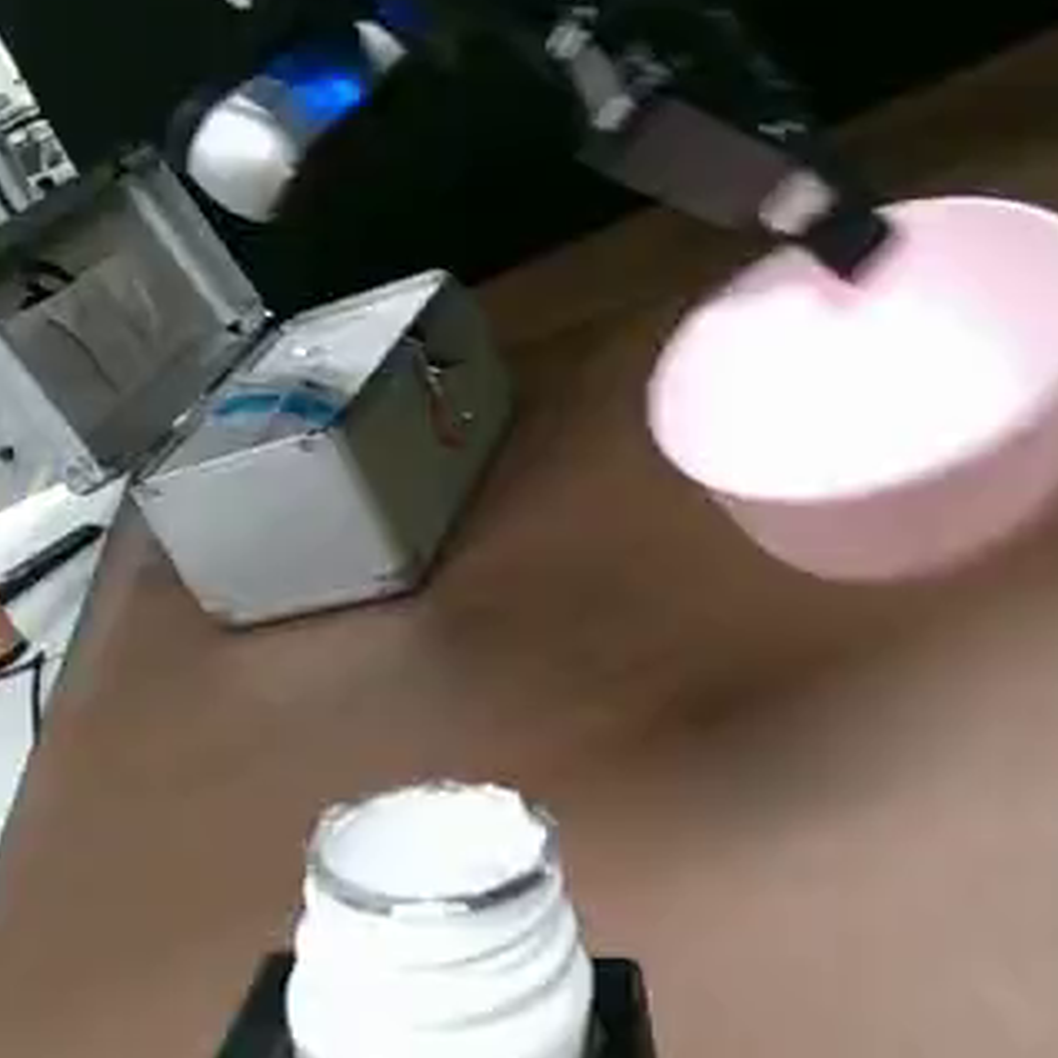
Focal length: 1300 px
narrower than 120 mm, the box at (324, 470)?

No.

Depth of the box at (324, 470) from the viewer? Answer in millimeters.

756 mm.

